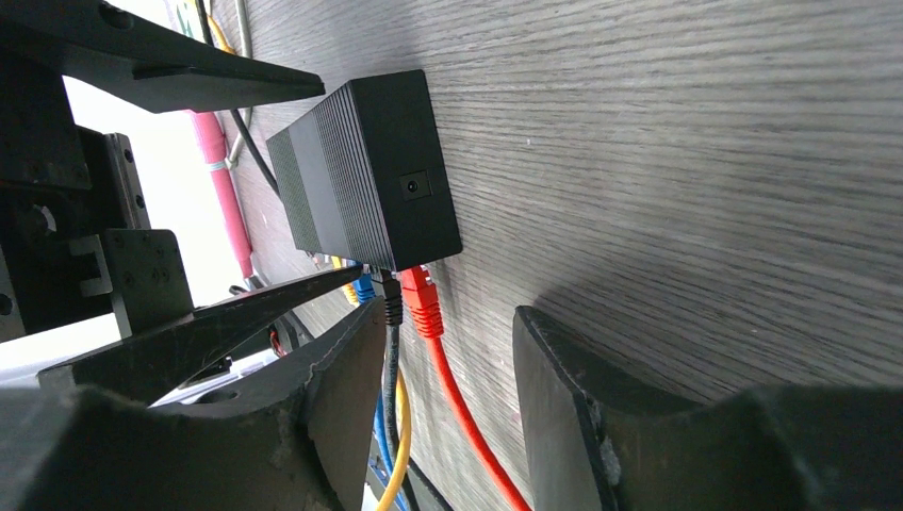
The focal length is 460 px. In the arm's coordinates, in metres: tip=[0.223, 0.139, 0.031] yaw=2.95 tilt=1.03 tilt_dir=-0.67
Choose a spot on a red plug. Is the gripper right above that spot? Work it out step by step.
Red plug: at (419, 290)
Going straight down, the gripper lands at: (498, 289)
Error right in the image ≈ -0.029 m
Error up in the image ≈ -0.010 m
Image right, in the arm's axes = (cos(yaw), sin(yaw)) = (cos(2.95), sin(2.95)) = (-0.982, 0.190)
Image up, in the arm's axes = (-sin(yaw), cos(yaw)) = (-0.190, -0.982)
Move = error right × image right + error up × image up = -0.029 × (-0.982, 0.190) + (-0.010) × (-0.190, -0.982) = (0.030, 0.004) m
New position = tip + move = (0.223, 0.139) + (0.030, 0.004) = (0.253, 0.143) m
Distance to move = √(0.030² + 0.004²) = 0.030 m
Lined up (within 0.02 m)? 0.030 ≥ 0.02, so no
